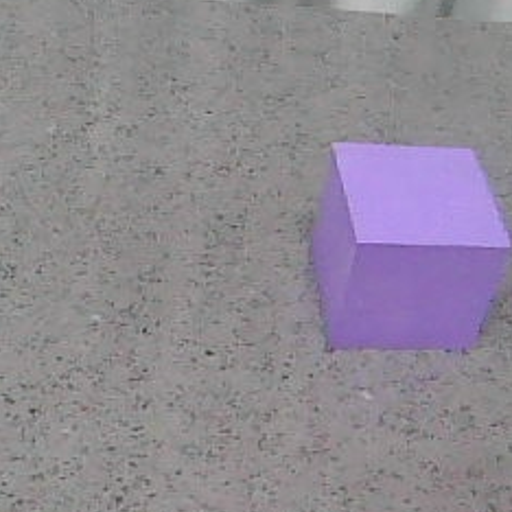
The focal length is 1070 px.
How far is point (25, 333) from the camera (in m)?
0.423
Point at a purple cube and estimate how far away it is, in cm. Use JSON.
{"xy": [410, 243], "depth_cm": 39.9}
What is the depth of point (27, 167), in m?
0.498
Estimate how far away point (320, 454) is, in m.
0.396
